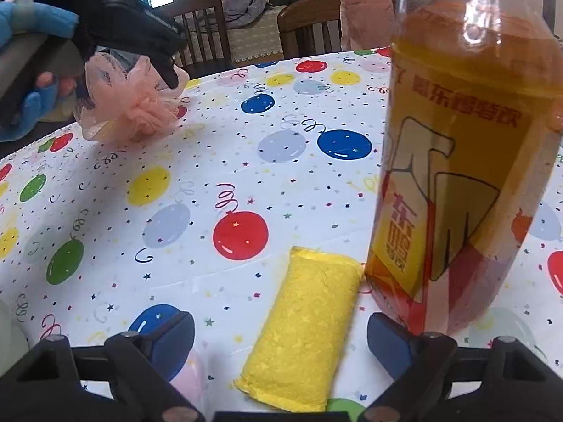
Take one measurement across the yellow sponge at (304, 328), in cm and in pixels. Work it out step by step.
Actual size ≈ 3.9 cm
Opposite edges: (268, 318), (344, 341)
Size in the image = √((344 − 268)² + (341 − 318)²) = 79 px
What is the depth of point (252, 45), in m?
1.57
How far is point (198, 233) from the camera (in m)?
0.24
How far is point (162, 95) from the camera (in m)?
0.34
